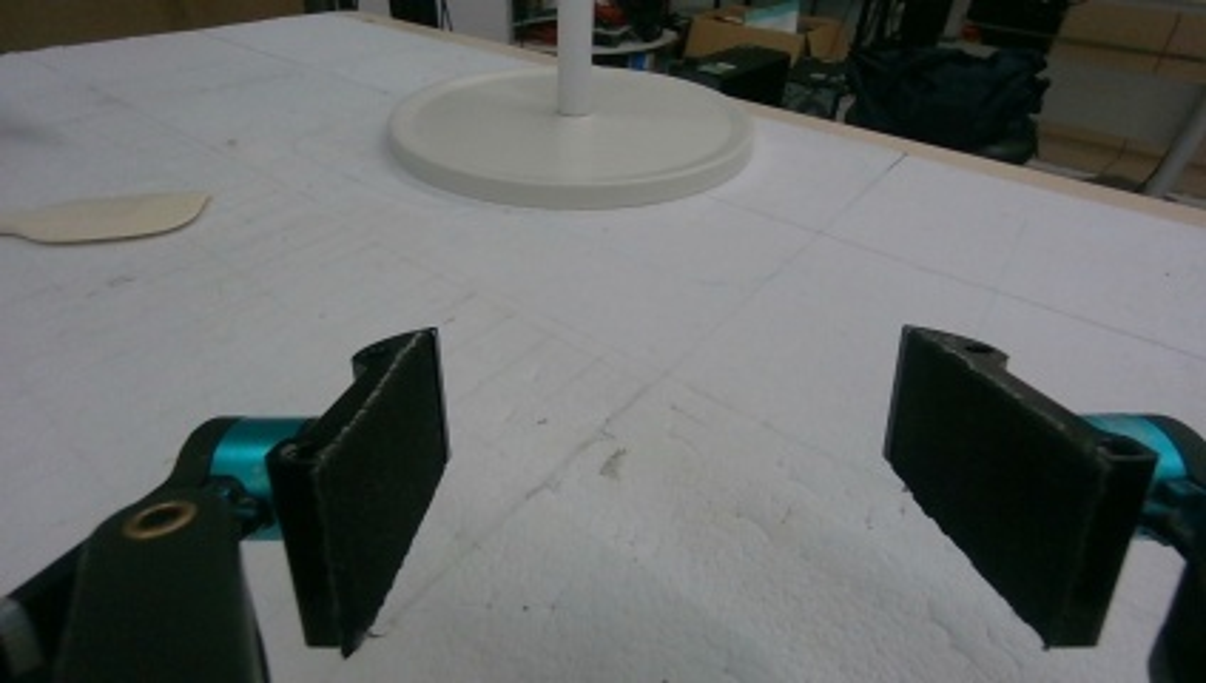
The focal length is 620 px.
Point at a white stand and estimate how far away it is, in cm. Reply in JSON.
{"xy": [587, 138], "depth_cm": 32.6}
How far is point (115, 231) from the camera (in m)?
0.256
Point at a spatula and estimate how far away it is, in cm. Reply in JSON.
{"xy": [103, 220], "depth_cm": 26.3}
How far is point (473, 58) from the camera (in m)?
0.502
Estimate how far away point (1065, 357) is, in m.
0.208
